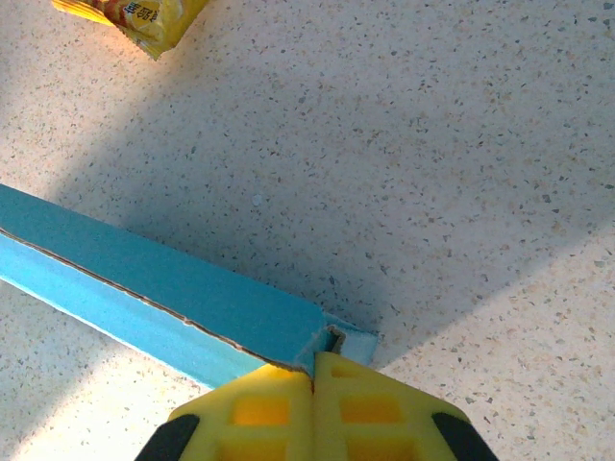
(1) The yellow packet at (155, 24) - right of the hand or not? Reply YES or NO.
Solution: NO
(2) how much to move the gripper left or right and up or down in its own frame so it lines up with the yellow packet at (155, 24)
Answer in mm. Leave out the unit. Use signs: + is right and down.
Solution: -105, -88
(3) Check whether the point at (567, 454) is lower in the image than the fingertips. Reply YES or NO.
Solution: YES
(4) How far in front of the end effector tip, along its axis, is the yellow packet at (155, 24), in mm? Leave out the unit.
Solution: 216
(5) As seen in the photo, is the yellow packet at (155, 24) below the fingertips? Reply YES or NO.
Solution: NO
